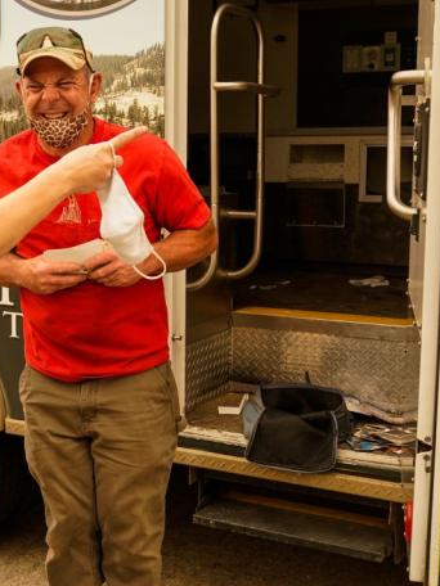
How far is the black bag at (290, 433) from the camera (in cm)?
306.6
